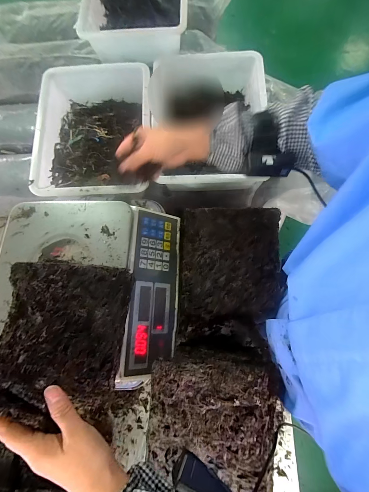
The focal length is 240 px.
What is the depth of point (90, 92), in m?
0.581
